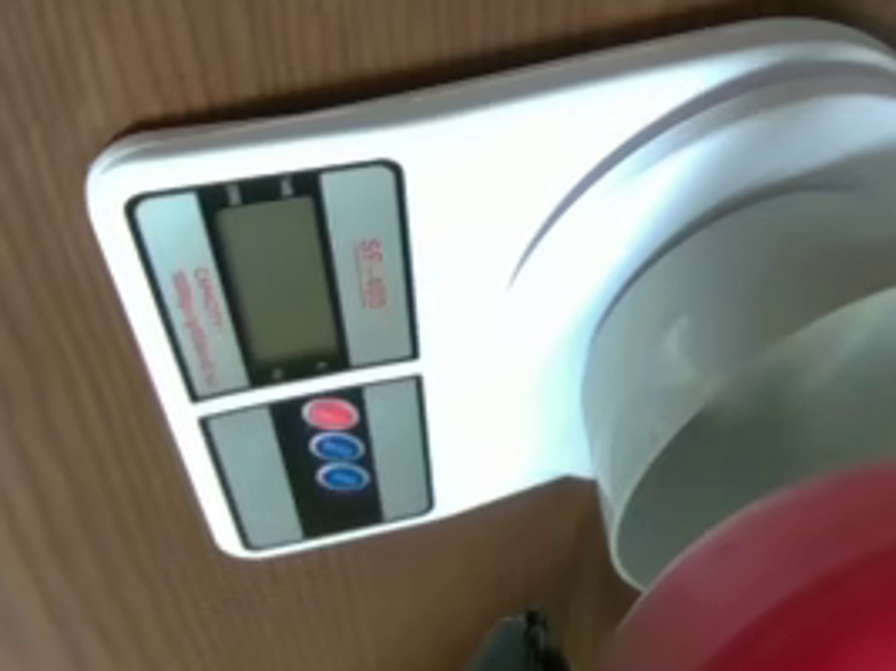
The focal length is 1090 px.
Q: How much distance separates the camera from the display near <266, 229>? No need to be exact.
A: 9 inches.
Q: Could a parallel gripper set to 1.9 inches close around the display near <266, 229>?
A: Yes.
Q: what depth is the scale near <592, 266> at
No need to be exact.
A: 10 inches.
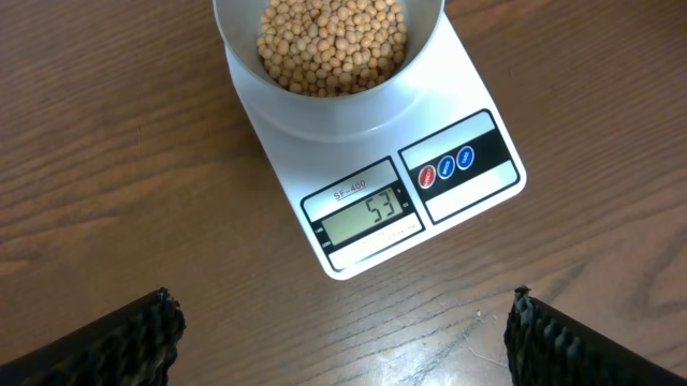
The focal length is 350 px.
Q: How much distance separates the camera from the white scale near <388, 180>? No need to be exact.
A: 9 inches.
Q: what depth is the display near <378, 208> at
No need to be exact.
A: 9 inches.
